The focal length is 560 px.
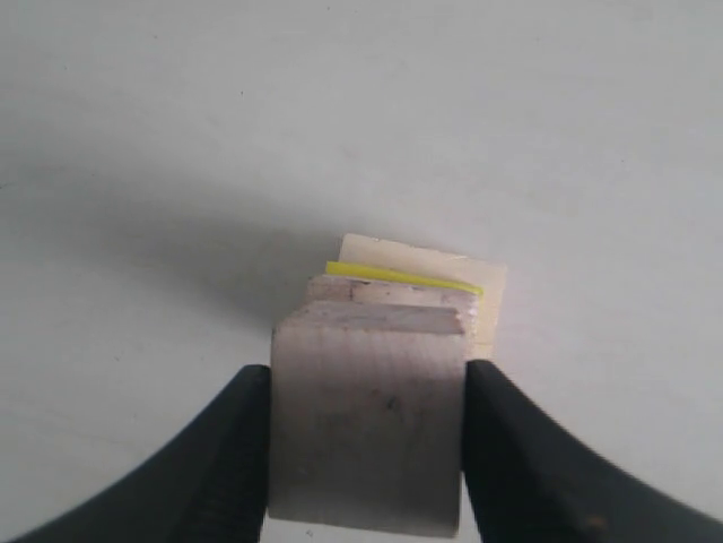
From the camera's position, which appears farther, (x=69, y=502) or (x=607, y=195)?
(x=69, y=502)

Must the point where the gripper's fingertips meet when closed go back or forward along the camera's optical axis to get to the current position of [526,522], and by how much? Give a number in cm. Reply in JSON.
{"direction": "back", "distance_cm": 4.1}

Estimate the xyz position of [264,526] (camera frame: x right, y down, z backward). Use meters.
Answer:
(-0.061, 0.176, -0.359)

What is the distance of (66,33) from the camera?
39.5 centimetres

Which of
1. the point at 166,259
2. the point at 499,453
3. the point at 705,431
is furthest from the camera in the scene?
the point at 166,259

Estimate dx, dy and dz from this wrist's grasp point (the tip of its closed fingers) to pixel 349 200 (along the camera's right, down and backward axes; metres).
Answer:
(-0.008, -0.066, -0.237)

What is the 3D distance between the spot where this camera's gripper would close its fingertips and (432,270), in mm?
154

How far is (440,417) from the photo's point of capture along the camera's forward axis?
10.9 cm

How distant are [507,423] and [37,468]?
40.7 cm

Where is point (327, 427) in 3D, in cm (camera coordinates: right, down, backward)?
(-0.7, 3.5, -11.1)

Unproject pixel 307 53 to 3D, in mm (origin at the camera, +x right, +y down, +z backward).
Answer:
(-34, -128, -365)

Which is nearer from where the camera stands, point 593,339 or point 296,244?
point 593,339

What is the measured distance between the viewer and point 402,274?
249 mm

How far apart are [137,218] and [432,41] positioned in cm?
22.8

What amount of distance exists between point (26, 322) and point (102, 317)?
2.29 inches

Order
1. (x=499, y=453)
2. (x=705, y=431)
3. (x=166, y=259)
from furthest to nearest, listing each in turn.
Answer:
(x=166, y=259) > (x=705, y=431) > (x=499, y=453)

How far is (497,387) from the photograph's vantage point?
0.335ft

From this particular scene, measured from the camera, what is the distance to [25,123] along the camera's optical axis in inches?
15.67

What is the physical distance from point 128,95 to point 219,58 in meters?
0.070

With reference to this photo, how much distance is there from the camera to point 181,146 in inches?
14.86

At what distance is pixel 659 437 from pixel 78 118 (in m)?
0.424

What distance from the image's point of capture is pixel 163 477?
76mm

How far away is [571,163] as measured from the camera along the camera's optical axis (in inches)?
13.22

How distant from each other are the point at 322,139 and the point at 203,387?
0.593 ft

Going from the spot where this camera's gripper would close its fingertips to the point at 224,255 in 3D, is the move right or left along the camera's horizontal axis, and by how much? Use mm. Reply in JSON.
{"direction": "left", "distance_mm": 92}

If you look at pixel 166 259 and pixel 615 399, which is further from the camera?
pixel 166 259

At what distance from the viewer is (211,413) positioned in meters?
0.095
